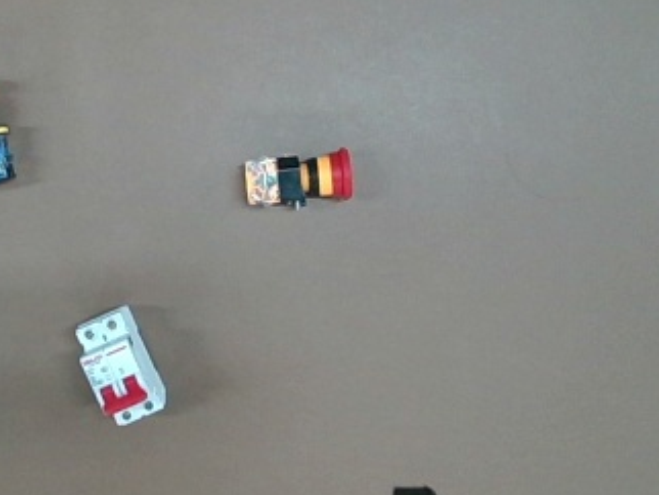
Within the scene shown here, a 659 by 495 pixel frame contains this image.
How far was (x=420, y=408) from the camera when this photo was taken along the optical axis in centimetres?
62.8

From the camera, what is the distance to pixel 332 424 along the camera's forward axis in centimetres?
62.0

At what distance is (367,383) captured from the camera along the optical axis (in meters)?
0.621

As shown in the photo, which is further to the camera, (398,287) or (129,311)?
(398,287)

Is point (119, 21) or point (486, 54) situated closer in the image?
point (119, 21)

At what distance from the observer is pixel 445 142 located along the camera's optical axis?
2.005ft

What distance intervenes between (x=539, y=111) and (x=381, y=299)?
0.184 metres

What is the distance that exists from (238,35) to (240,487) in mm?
346

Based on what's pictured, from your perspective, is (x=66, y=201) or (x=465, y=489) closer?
(x=66, y=201)

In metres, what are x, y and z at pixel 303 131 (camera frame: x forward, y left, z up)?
(0.597, 0.020, 0.087)

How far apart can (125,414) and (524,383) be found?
30.3cm

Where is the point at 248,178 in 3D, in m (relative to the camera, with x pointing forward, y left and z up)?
(0.572, 0.059, 0.050)

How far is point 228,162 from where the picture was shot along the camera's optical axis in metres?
0.592

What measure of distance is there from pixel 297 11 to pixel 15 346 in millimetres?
333

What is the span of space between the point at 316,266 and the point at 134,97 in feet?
0.617

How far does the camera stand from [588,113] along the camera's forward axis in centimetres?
62.3

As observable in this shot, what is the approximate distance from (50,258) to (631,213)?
1.448 feet

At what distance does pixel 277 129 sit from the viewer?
1.951 ft

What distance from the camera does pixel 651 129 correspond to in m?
0.630

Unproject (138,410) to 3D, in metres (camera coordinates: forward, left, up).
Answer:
(0.543, 0.133, -0.113)

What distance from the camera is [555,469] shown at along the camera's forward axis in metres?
0.646
